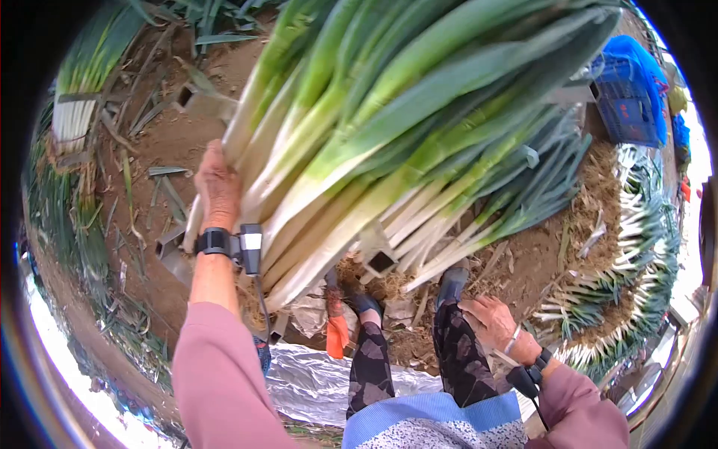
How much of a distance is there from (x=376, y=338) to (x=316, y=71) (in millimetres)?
638

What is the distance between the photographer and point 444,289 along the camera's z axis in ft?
2.40

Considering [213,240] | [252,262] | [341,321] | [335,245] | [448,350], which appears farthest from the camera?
[341,321]

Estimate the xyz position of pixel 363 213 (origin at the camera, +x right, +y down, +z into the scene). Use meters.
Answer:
(-0.004, -0.026, 0.296)

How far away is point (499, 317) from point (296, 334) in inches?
31.69

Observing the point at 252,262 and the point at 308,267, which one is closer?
the point at 252,262

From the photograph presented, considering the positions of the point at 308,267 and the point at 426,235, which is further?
the point at 426,235

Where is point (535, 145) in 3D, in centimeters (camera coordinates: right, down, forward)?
(42.3, -22.1, 42.8)

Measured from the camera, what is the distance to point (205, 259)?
8.70 inches

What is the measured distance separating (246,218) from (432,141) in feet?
0.94

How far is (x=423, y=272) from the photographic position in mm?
679

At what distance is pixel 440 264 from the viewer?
69.5 centimetres

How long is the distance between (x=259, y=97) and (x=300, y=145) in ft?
0.39

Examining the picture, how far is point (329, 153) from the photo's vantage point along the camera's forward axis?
22.9cm

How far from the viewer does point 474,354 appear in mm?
467

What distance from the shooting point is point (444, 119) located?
0.23 metres

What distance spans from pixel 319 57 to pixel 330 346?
2.385 feet

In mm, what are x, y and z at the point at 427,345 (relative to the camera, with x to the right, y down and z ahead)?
(268, 494, 913)

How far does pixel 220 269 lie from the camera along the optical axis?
222 millimetres

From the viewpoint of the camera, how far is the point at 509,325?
31.3 centimetres

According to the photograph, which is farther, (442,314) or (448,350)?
(442,314)

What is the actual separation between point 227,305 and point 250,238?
101mm

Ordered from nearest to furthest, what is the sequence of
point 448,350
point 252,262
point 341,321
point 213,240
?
point 213,240
point 252,262
point 448,350
point 341,321
